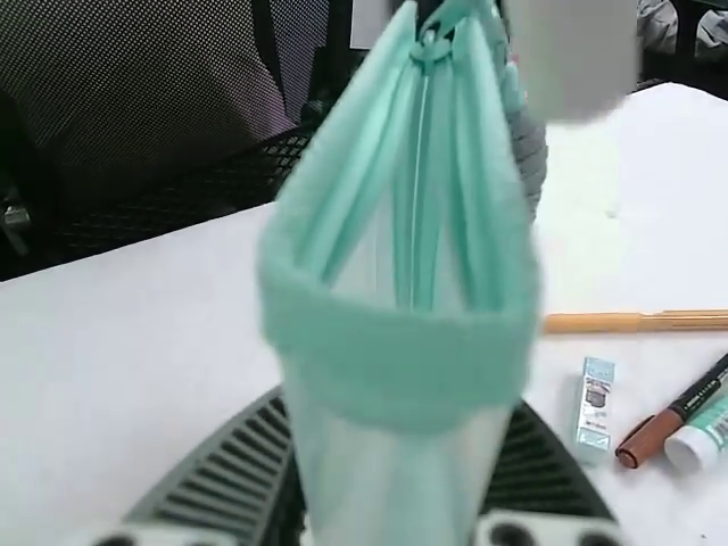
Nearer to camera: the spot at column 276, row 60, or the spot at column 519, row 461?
The spot at column 519, row 461 is nearer.
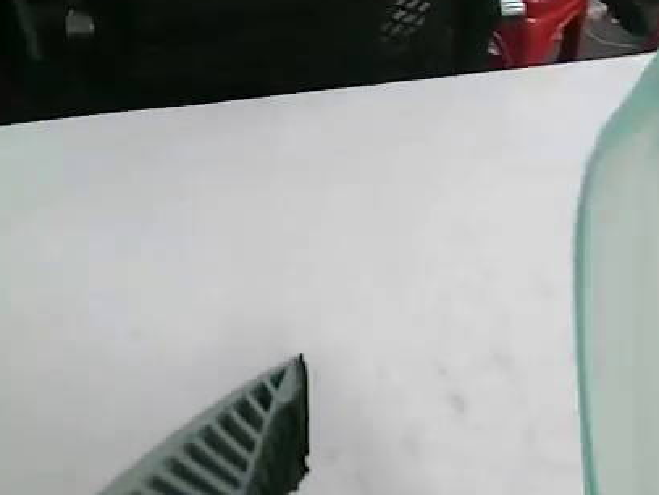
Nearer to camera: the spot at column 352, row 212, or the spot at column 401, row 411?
The spot at column 401, row 411 is nearer.
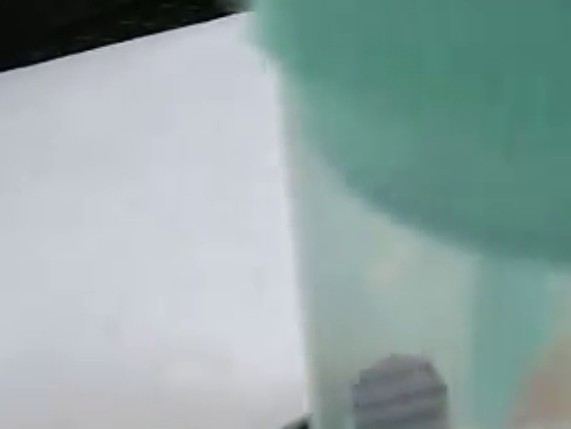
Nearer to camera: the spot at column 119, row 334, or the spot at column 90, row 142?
The spot at column 119, row 334 is nearer.
